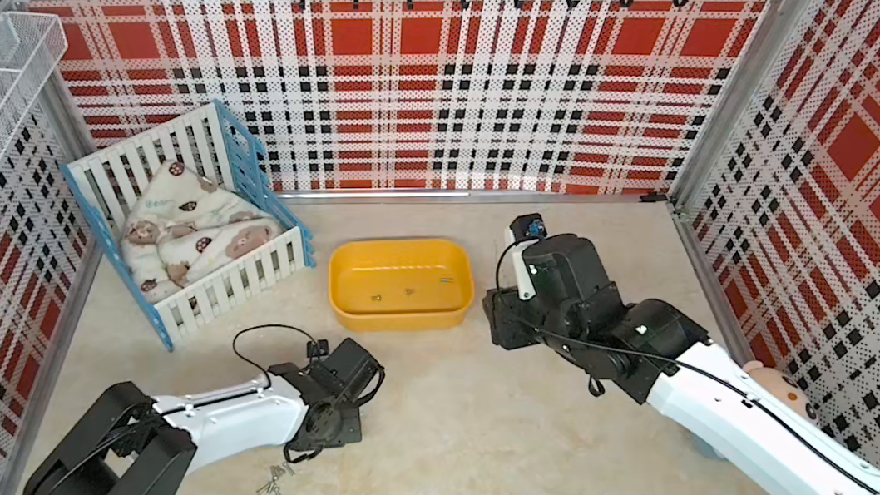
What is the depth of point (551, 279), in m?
0.581
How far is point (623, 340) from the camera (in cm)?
52.0
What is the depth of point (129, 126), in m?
1.160
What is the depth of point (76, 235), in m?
1.187
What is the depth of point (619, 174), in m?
1.243
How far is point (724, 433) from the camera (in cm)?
48.1
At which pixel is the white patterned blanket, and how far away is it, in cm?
(179, 224), 116.7 cm
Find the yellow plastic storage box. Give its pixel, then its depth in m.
(376, 284), 1.089 m
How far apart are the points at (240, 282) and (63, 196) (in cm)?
39.2
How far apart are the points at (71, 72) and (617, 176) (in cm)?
105.4
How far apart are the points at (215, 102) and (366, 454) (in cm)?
67.0
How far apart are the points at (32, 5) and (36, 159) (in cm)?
24.9
